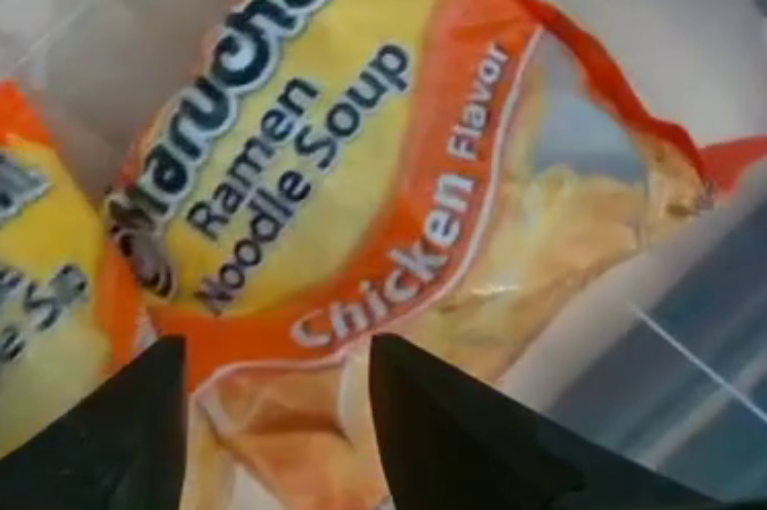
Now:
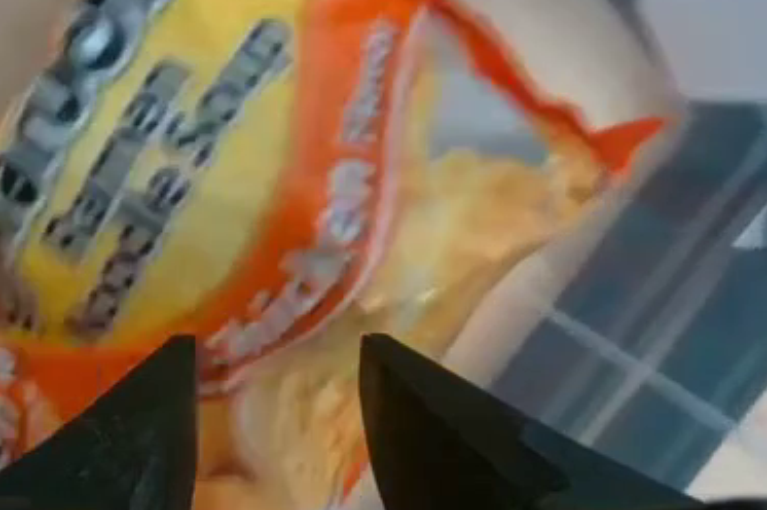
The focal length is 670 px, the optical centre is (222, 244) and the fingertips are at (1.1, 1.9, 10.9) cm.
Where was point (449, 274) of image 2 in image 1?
[537, 277]
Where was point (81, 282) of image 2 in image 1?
[214, 258]
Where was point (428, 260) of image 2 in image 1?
[519, 263]
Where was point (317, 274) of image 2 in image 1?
[417, 269]
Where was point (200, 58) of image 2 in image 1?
[330, 76]
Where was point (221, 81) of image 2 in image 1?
[347, 96]
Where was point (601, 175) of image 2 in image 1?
[704, 194]
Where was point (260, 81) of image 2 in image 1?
[381, 98]
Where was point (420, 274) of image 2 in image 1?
[510, 275]
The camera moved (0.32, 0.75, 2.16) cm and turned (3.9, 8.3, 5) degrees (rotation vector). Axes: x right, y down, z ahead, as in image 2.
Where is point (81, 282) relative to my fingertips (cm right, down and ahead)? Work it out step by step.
In image 1: (214, 258)
Lens distortion: small
Without the rotation = (214, 258) rotated by (-3.9, -8.3, -5) degrees = (119, 309)
Shift in x = 119 - 81 = 38 px
Pixels from centre = 119 - 222 = -103 px
Depth = (focal length * move right - pixels from centre * move ahead) / shift = (670 * 0.32 - (-103) * 2.16) / 38 = (214.4 - (-222.48)) / 38 = 436.88 / 38 = 11.5 cm
Right of the camera = (x - centre x) * depth / focal length = (81 - 222) * 11.5 / 670 = -2.4 cm
Down from the camera = (y - centre y) * depth / focal length = (282 - 244) * 11.5 / 670 = 0.7 cm
Offset = (right, down, depth) - fingertips = (-2.4, 0.7, 11.5) - (1.1, 1.9, 10.9) = (-3.5, -1.2, 0.6) cm
Is that point where the fingertips would close? maybe
